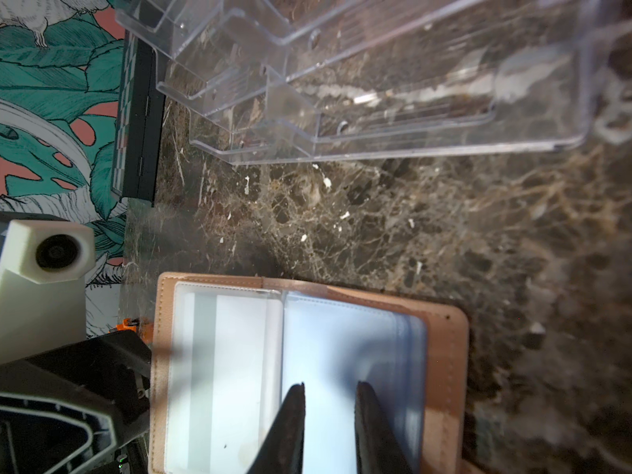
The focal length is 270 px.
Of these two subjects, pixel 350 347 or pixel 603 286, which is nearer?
pixel 603 286

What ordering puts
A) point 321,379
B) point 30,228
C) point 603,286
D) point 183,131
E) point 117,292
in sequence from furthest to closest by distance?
point 117,292 > point 183,131 > point 30,228 > point 321,379 > point 603,286

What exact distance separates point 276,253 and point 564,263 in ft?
0.409

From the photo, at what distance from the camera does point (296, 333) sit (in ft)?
0.394

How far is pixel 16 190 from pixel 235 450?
2.121 ft

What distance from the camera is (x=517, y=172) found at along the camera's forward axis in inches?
2.80

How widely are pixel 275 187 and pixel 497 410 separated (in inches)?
5.44

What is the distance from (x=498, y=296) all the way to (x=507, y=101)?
5.2cm

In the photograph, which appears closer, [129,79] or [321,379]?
[321,379]

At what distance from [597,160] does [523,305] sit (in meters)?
0.036

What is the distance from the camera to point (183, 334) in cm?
12.8

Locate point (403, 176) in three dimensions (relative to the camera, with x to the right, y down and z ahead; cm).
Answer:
(3.3, -2.1, 9.7)

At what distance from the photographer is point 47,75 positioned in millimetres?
522

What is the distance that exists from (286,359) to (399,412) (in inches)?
2.23

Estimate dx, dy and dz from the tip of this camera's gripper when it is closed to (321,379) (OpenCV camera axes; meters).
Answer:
(-0.001, 0.001, 0.014)

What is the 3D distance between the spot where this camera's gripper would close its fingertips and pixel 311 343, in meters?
0.023

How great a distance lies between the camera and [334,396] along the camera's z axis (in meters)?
0.102

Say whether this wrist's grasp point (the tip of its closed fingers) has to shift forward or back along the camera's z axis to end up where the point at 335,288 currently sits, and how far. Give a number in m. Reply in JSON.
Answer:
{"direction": "forward", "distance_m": 0.023}

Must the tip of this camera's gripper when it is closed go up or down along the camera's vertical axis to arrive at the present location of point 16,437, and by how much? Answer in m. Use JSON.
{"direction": "down", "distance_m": 0.035}

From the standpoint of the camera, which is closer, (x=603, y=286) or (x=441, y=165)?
(x=603, y=286)

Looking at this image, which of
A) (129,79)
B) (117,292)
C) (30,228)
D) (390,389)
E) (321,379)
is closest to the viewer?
(390,389)

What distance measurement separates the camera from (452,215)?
0.272 ft

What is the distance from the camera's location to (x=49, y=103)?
20.67 inches

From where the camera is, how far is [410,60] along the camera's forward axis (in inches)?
3.90

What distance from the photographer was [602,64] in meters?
0.060

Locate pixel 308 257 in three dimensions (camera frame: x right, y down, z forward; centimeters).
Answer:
(-0.3, 1.0, 13.4)

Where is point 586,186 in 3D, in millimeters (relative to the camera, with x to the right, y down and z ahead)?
(65, -11, 61)
